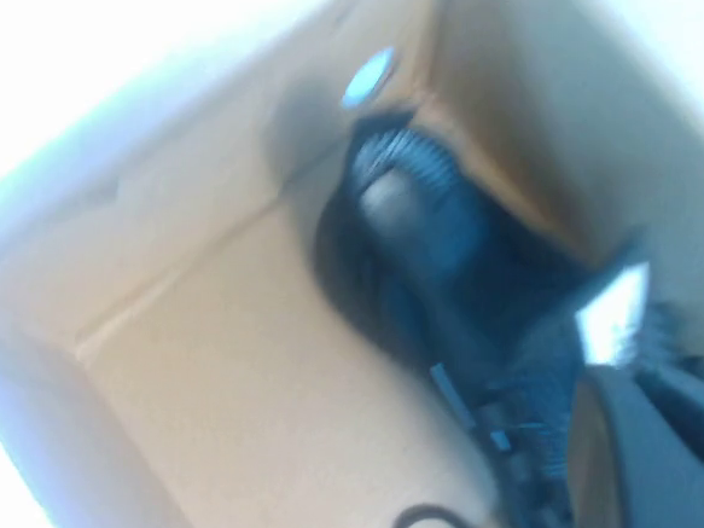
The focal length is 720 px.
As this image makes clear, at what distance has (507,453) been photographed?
0.797 ft

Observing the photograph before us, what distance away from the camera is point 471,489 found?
0.278m

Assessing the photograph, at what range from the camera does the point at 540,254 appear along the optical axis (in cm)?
27.8

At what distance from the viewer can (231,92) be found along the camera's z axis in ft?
0.780

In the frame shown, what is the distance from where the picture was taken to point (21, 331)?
10.40 inches

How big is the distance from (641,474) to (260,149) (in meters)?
0.212

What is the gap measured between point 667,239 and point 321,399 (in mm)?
142

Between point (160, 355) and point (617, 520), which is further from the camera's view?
point (160, 355)

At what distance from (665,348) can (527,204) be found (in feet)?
0.287

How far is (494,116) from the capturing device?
0.302 m

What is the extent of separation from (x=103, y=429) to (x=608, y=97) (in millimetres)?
217

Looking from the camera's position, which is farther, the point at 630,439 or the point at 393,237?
the point at 393,237

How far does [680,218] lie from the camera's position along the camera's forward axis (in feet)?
0.803

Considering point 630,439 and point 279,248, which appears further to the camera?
point 279,248

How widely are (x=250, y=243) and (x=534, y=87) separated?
13.0cm

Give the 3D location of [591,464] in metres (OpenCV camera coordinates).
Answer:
(0.030, 0.026, 0.093)

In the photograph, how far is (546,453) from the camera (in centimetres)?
23.4

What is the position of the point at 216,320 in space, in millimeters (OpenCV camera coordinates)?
(-57, 24, 304)

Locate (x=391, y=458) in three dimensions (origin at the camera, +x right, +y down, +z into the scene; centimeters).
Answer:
(1.6, 7.7, 28.5)

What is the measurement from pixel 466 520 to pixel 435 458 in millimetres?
25

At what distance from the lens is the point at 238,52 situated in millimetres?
230
